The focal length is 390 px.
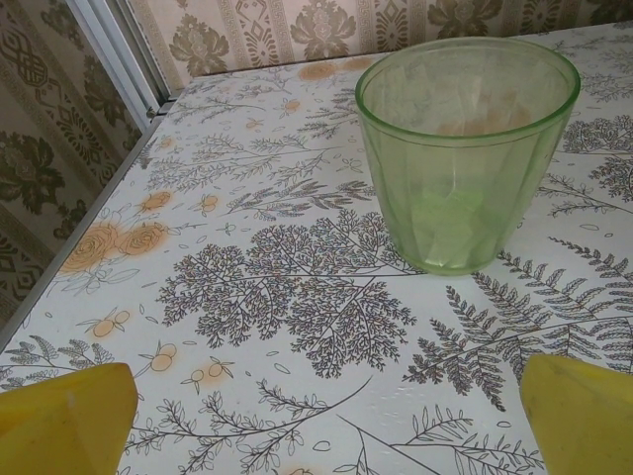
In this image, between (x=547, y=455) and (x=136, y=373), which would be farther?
(x=136, y=373)

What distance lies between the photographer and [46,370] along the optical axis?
203 mm

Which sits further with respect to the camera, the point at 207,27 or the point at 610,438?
the point at 207,27

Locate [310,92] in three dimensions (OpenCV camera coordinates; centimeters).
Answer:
(-0.9, -13.8, 36.4)

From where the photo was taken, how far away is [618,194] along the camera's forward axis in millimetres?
216

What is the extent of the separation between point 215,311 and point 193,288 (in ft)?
0.079

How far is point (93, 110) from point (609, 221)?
45.6 centimetres

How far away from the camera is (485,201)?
0.487 feet

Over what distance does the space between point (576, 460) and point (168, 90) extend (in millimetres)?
511

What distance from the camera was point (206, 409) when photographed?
0.570ft

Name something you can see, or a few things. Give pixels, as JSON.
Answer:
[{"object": "ribbed green glass tumbler", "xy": [465, 148]}]

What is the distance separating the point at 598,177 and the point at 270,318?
208 millimetres

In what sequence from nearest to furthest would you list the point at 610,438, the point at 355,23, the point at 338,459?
the point at 610,438, the point at 338,459, the point at 355,23

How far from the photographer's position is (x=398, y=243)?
0.200 m

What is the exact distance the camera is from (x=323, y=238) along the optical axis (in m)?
0.233

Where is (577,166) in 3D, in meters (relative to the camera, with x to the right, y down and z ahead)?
(0.159, -0.044, 0.236)

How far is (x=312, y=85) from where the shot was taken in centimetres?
37.2

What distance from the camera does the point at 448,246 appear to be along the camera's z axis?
0.176 m
